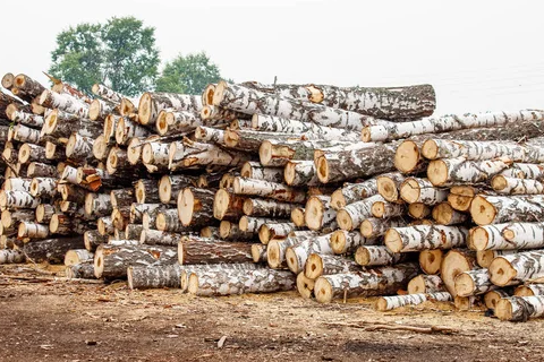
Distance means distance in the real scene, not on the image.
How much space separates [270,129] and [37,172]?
4461 millimetres

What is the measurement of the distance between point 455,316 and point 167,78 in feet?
140

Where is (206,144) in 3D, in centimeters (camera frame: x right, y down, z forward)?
(-91, -52, 919)

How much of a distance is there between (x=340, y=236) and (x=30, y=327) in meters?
3.66

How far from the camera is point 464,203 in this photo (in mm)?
7409

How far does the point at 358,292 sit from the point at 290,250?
102cm

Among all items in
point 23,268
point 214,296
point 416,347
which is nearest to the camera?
point 416,347

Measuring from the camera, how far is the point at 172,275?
8338 mm

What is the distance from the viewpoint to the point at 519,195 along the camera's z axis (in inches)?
301

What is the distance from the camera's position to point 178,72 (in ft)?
179

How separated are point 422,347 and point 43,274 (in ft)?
21.3

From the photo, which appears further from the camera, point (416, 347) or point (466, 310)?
point (466, 310)

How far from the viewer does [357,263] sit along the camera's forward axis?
7.76 m

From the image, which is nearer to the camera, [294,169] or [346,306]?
[346,306]

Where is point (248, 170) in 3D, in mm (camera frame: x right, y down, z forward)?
(-319, -148, 9025)

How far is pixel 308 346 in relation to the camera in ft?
17.1

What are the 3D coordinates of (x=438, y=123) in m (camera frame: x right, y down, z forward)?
(2.49, -0.86, 9.84)

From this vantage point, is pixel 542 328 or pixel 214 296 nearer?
pixel 542 328

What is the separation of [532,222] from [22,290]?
621 cm

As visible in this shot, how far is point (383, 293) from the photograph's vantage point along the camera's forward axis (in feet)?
25.5

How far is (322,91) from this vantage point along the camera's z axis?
11.3 metres

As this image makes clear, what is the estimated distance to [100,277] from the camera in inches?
346

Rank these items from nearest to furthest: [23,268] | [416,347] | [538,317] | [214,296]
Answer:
1. [416,347]
2. [538,317]
3. [214,296]
4. [23,268]
